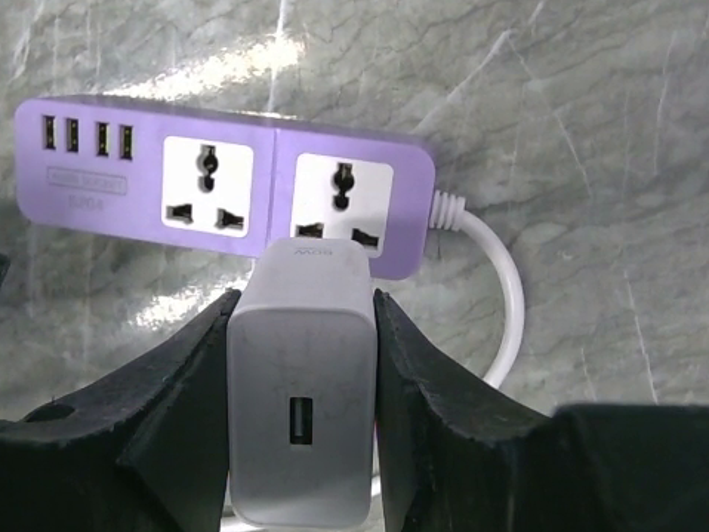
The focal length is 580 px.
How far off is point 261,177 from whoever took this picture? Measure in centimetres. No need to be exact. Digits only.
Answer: 20
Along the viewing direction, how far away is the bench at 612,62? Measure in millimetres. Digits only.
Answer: 207
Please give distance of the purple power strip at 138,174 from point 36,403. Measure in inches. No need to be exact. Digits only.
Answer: 6
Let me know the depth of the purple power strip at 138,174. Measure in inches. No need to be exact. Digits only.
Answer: 8
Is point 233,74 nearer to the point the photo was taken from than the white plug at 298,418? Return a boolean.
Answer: False
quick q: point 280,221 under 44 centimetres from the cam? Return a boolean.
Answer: True
